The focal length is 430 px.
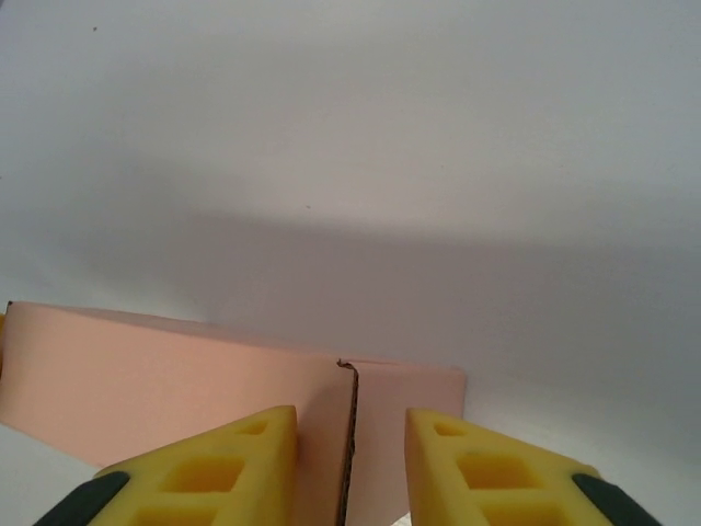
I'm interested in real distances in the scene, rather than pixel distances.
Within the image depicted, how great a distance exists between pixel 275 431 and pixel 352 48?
22.7 cm

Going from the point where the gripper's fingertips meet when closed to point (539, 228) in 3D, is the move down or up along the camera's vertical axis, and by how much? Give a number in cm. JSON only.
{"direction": "up", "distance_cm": 5.0}

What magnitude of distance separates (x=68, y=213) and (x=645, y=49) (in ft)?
1.282

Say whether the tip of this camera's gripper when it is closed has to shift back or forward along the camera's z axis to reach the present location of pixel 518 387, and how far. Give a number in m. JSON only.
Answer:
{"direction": "forward", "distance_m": 0.071}

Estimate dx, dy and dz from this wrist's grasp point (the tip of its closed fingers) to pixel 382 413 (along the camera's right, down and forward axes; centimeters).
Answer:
(0.6, 0.0, 0.8)

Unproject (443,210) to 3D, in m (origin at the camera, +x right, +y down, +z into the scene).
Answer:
(0.041, -0.024, 0.197)

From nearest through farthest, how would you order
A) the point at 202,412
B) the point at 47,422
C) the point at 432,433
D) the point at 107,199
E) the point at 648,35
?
the point at 432,433, the point at 202,412, the point at 47,422, the point at 648,35, the point at 107,199

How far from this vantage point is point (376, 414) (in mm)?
99

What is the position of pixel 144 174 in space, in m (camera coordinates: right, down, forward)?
(-0.151, -0.063, 0.308)

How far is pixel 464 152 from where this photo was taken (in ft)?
0.650

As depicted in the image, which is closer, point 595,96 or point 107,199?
point 595,96

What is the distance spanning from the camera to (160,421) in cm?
11.3

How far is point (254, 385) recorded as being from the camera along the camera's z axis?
0.101 meters

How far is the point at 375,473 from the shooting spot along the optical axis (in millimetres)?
99

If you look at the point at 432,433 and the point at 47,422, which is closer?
the point at 432,433

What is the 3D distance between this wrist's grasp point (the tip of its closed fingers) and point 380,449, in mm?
14

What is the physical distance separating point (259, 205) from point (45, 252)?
0.720ft

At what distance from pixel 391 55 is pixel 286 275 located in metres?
0.132

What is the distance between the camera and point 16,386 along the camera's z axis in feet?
0.482

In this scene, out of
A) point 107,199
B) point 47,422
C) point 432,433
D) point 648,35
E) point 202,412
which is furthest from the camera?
point 107,199

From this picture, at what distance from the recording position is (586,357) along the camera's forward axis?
0.515 feet

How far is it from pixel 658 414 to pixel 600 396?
0.057ft

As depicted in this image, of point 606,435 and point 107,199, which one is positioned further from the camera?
point 107,199

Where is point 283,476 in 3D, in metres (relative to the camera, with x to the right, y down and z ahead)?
(-0.012, 0.037, 0.073)

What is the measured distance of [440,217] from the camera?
0.196 meters

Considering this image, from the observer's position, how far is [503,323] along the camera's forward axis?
0.568 feet

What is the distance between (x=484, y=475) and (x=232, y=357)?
6.3 cm
